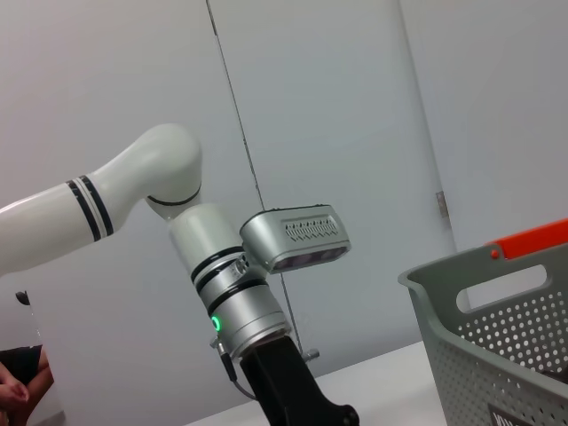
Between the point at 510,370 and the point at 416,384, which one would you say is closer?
the point at 510,370

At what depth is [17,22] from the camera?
2.773 ft

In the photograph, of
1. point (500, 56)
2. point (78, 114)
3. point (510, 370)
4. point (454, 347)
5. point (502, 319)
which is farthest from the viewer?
point (78, 114)

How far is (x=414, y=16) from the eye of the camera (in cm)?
85.0

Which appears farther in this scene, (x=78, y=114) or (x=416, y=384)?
(x=78, y=114)

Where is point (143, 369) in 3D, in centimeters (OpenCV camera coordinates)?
(-24.4, 25.8, 90.1)

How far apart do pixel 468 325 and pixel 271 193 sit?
414mm

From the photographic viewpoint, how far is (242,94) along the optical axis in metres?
0.873

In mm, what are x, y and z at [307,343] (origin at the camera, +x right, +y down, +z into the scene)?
(30, 218, 914)

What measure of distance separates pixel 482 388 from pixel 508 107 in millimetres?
436

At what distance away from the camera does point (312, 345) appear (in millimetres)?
916

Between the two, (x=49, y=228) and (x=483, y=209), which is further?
(x=483, y=209)

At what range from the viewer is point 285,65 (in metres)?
0.874

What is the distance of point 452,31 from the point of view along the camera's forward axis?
0.798 metres

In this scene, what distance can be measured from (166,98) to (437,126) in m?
0.437

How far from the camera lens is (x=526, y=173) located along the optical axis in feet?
2.336

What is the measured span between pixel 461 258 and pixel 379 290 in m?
0.355

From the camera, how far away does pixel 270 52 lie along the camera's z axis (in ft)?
2.858

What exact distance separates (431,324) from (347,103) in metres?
0.506

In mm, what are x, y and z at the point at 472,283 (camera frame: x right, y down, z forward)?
(194, 73, 573)

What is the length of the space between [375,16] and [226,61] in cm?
25.2

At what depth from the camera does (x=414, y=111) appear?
2.920ft

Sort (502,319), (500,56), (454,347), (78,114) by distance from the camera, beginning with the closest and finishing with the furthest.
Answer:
1. (454,347)
2. (502,319)
3. (500,56)
4. (78,114)
